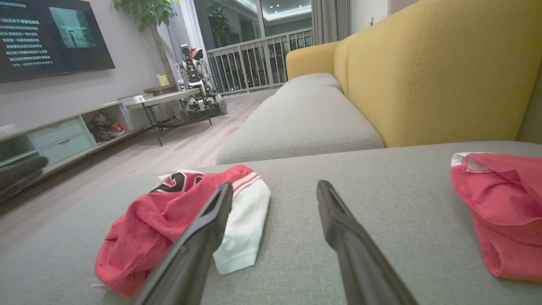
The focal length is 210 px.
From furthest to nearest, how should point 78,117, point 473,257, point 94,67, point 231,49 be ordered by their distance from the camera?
point 231,49 → point 94,67 → point 78,117 → point 473,257

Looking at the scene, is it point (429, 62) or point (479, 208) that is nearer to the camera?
point (479, 208)

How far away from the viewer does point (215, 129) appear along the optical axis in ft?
7.73

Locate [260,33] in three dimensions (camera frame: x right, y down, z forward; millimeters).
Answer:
(-166, -2011, 3574)

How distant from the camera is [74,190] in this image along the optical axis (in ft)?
5.10

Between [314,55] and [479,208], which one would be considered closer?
[479,208]

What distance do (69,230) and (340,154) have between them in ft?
1.78

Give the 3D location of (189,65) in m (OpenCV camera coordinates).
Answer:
(-1.062, -1.126, 2.748)

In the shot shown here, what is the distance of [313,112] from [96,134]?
2.35 meters

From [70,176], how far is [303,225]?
2.48 m

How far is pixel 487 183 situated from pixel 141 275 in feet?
1.26

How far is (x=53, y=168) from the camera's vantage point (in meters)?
1.64

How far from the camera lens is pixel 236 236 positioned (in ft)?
0.83

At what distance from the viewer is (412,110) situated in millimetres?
526

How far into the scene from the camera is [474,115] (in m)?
0.48

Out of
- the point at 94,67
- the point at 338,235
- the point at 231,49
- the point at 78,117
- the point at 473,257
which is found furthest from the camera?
the point at 231,49

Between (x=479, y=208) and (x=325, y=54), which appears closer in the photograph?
(x=479, y=208)

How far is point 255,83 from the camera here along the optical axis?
3.87 metres

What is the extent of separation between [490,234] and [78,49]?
312.7cm

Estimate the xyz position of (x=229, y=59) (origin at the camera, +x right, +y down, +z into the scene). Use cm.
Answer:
(-73.0, -166.1, 378.7)

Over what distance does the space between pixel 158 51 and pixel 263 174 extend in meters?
3.66

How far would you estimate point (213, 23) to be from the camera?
12.387 feet

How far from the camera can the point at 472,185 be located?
0.23 metres
